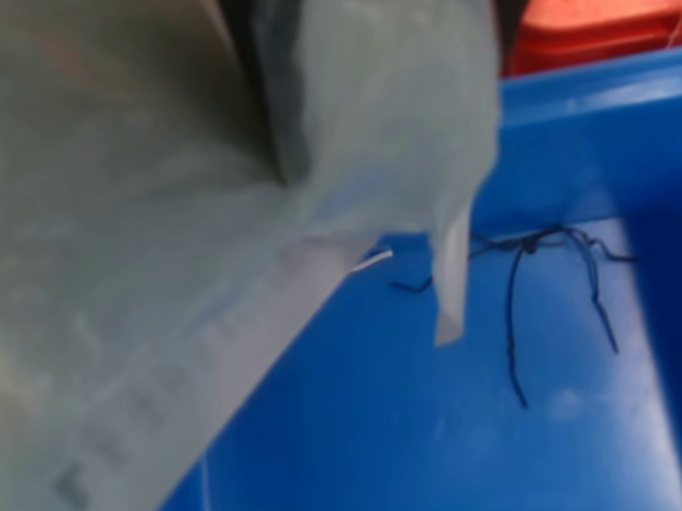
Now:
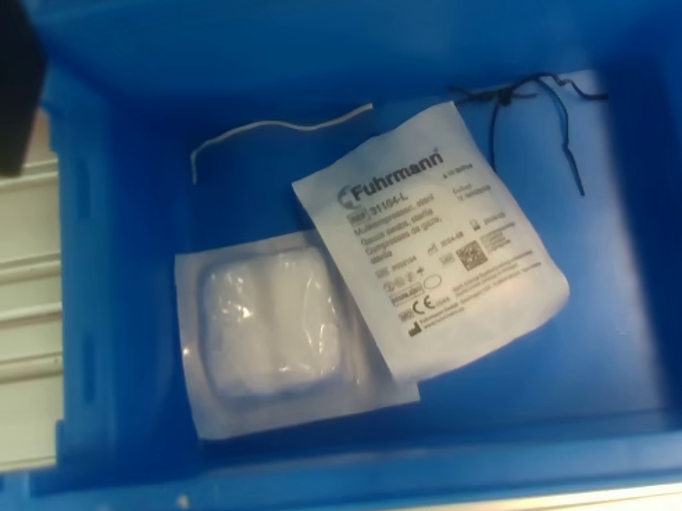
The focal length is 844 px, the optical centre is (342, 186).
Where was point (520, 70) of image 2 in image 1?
[544, 217]
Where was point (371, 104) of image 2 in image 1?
[391, 251]
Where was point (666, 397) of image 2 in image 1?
out of view
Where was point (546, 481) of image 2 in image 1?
out of view
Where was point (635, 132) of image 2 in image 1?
[664, 285]
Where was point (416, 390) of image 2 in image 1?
out of view
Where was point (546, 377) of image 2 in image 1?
out of view
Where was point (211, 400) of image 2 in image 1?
out of view
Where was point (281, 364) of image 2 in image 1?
out of view
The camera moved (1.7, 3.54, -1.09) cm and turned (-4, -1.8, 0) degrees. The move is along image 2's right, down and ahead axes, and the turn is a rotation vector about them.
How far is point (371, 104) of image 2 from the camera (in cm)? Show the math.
Match in image 1: (391, 251)
Lens distortion: small
Corrected for the turn = (391, 251) rotated by (4, 1.8, 0) degrees = (417, 192)
Shift in y = 192 - 104 = 88 px
Pixels from centre = 192 - 186 = 6 px
Depth = (focal length * move down - pixels from centre * move ahead) / shift = (844 * 3.54 - 6 * (-1.09)) / 88 = (2987.76 - (-6.54)) / 88 = 2994.3 / 88 = 34.0 cm
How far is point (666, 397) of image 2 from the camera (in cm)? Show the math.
Match in image 1: out of view, so can't triangulate
Depth by eye ~ 29.9 cm
